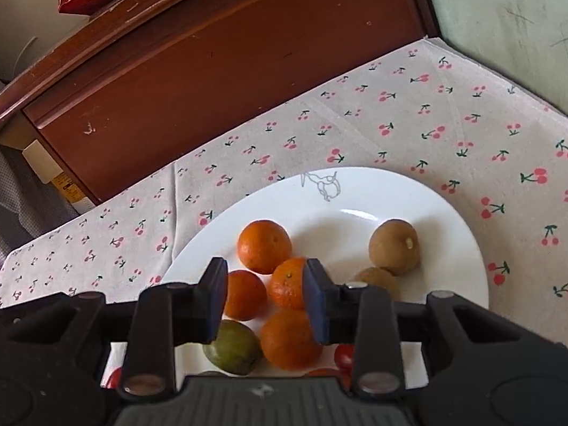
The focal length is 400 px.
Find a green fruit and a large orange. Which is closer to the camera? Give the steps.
Green fruit: at (235, 351), depth ≈ 18.3 cm
Large orange: at (265, 245), depth ≈ 22.7 cm
Comparison: 18.3 < 22.7
Closer: green fruit
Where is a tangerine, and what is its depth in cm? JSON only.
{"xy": [246, 291], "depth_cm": 21.1}
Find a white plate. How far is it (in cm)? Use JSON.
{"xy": [330, 211], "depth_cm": 24.9}
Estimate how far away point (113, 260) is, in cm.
33.3
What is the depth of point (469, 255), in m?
0.172
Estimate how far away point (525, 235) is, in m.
0.176
